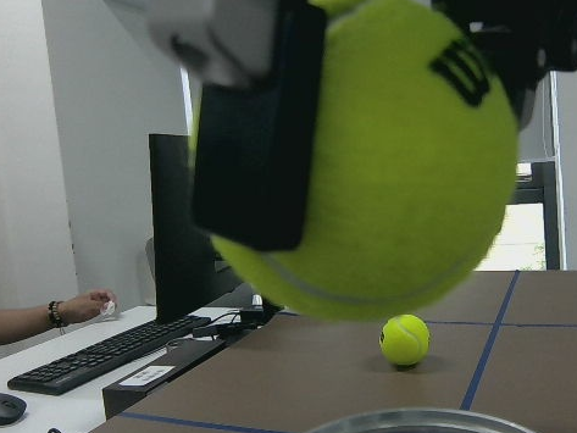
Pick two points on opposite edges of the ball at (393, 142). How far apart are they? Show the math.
Real span: about 7.2 cm
Edges: (323, 316), (445, 16)
Apparent span = sqrt((445 - 323)^2 + (316 - 16)^2) = 324 px
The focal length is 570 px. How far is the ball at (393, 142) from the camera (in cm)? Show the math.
Distance = focal length * real span / apparent span = 570 * 7.2 / 324 = 12.7 cm
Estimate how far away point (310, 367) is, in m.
0.776
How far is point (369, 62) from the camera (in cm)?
11.8
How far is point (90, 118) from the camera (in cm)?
219.5
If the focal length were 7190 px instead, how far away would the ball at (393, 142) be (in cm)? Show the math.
Distance = focal length * real span / apparent span = 7190 * 7.2 / 324 = 159.8 cm
